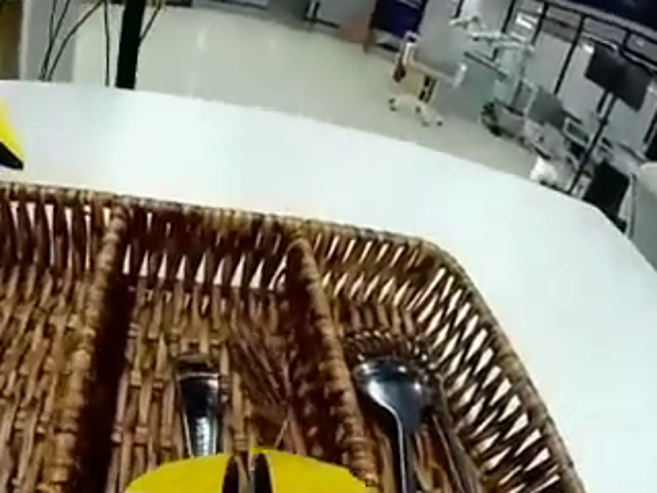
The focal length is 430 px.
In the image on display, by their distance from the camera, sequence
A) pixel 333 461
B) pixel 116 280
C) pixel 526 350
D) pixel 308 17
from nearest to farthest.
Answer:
pixel 333 461
pixel 116 280
pixel 526 350
pixel 308 17

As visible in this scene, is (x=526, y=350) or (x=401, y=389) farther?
(x=526, y=350)

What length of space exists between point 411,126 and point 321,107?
2.839 feet

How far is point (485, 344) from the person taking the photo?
7.25 inches

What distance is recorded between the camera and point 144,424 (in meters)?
0.139

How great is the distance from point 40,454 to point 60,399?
0.084 feet

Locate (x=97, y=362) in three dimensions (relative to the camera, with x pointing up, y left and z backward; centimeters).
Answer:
(-3.9, 7.4, -12.4)

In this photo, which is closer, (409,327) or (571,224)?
(409,327)

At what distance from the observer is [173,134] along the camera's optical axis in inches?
14.10

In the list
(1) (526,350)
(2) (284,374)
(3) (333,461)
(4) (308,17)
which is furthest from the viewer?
(4) (308,17)

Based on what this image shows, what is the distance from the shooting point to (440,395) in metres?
0.189

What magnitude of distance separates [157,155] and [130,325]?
18.7cm

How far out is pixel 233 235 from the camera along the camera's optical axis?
19.5 centimetres

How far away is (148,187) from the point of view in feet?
0.911

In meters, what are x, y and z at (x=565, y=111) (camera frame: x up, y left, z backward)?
(1.593, -2.949, -4.525)

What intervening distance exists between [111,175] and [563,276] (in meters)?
0.415

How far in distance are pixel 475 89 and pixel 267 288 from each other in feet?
15.766

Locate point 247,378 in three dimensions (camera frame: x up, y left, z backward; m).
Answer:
(-0.056, 0.033, -0.174)

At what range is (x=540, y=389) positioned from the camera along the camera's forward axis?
0.802 feet

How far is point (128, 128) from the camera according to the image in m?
0.346

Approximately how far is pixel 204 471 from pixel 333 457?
0.169ft

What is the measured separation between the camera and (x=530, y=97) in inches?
193.64

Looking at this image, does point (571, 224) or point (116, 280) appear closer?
point (116, 280)
